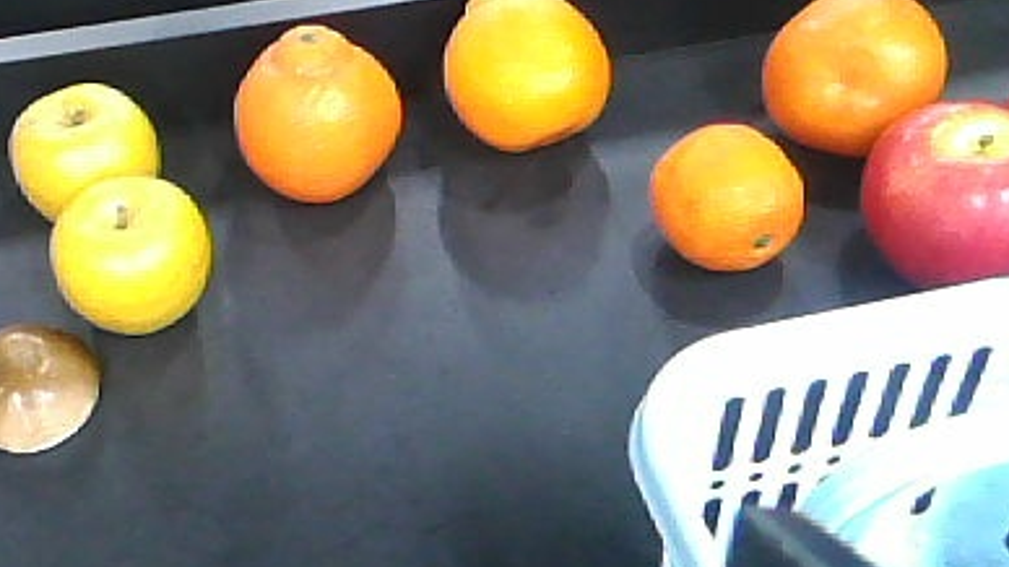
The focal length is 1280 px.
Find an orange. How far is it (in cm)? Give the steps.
Pixel: (529, 71)
Edges: (449, 100), (594, 28)
Size in the image = sqrt((594 - 449)**2 + (100 - 28)**2) = 162 px
Actual size ~ 8.7 cm
Depth = focal length * actual size / size in the image = 1280 * 8.7 / 162 = 68.7 cm
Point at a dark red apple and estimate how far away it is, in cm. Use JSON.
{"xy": [963, 178], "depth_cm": 60.7}
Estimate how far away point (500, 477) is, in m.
0.605
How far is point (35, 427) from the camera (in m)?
0.627
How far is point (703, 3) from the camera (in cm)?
78.2
